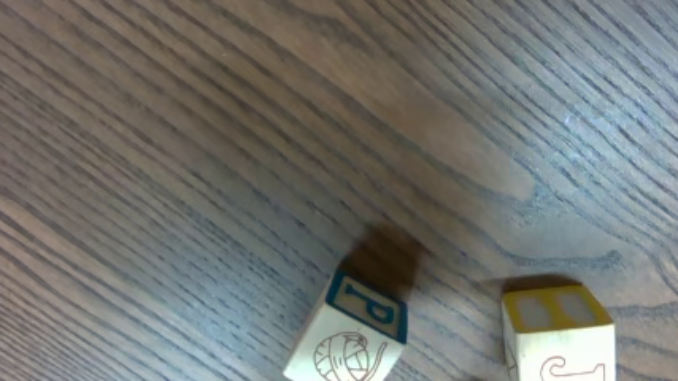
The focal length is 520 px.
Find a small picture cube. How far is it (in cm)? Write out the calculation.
Location: (353, 340)
Edge pixels: (306, 321), (393, 364)
Apparent size = sqrt((393 - 306)^2 + (364 - 321)^2) = 97 px
Actual size ≈ 3.0 cm
Depth = focal length * actual size / apparent size = 520 * 3.0 / 97 = 16.1 cm
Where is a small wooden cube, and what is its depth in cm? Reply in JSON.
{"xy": [558, 321], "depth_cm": 16.1}
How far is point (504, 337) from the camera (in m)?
0.191
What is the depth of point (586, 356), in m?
0.157
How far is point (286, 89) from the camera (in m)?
0.169
